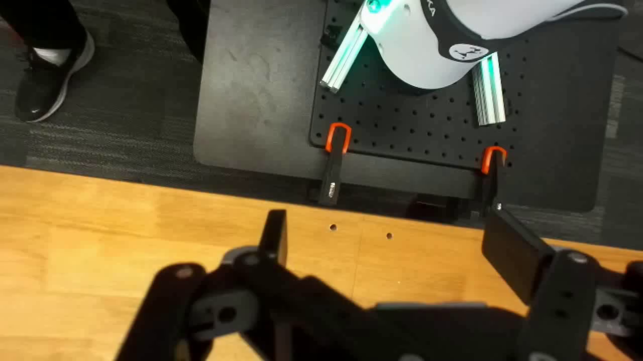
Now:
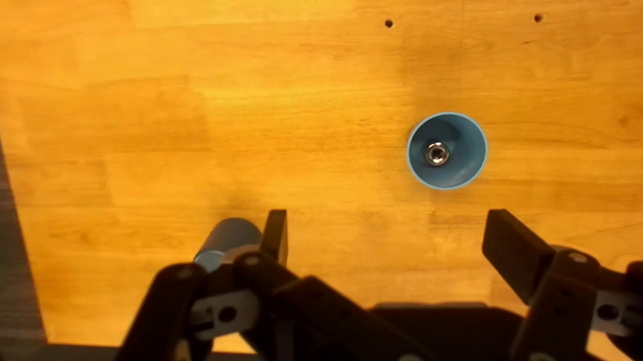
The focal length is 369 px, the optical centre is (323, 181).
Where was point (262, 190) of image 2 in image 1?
out of view
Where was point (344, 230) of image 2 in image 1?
out of view
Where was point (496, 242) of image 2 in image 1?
on the gripper
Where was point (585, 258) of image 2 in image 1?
on the gripper
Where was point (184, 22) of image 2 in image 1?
[105, 296]
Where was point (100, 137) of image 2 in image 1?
out of view
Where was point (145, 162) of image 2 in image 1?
out of view
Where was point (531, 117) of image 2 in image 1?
out of view
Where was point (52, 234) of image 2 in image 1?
out of view
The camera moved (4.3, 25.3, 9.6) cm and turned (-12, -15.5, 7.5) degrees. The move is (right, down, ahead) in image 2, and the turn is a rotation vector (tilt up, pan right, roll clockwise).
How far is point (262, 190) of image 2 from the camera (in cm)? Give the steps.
In image 1: out of view, so can't triangulate
Depth ≈ 48.0 cm
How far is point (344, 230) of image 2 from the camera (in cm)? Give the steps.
In image 1: out of view, so can't triangulate
Depth ≈ 48.2 cm
